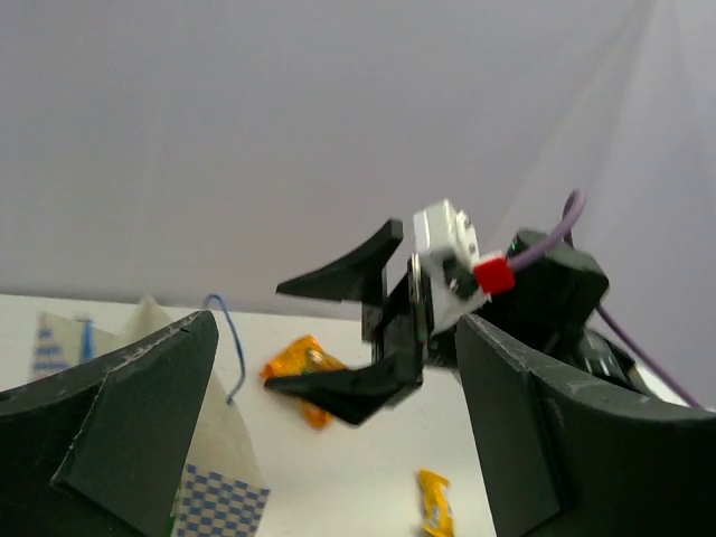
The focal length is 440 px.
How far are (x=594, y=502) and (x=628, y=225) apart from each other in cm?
94.4

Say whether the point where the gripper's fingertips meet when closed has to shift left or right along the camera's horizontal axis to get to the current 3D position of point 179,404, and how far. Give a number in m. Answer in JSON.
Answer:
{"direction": "left", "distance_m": 0.041}

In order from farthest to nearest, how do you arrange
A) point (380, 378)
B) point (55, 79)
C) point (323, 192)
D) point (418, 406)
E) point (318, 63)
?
point (418, 406) > point (323, 192) > point (318, 63) > point (55, 79) > point (380, 378)

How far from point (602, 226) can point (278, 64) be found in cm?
70.6

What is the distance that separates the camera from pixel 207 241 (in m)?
0.871

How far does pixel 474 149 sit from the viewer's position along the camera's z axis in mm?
965

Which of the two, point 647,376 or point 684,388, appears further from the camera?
point 684,388

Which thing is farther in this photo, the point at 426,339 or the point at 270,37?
the point at 270,37

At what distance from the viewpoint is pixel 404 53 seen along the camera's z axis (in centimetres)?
78.3

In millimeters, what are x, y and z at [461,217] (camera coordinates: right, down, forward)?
(68, -33, 266)

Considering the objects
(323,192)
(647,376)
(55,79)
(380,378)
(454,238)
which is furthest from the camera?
(323,192)

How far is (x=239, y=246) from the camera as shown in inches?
35.67

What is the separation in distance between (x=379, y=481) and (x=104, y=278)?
63.8 centimetres

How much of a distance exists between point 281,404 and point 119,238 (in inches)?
16.88

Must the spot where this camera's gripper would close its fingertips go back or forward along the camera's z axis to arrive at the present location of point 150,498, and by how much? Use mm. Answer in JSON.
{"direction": "back", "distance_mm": 46}

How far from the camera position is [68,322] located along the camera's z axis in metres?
0.447

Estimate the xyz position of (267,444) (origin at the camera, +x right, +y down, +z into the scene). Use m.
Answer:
(-0.137, 0.290, 0.739)

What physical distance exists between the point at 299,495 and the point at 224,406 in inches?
12.96

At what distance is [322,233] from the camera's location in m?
0.958

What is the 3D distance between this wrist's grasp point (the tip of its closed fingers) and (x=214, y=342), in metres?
0.042

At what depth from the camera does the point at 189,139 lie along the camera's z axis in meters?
0.743

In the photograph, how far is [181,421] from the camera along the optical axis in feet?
0.396

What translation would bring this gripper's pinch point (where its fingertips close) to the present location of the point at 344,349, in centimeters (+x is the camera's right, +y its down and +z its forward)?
(-0.7, 16.3, 88.3)

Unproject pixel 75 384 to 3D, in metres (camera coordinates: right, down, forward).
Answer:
(-0.053, 0.022, 0.084)

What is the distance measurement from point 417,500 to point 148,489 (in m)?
0.767

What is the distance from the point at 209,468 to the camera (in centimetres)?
37.9

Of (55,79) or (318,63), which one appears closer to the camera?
(55,79)
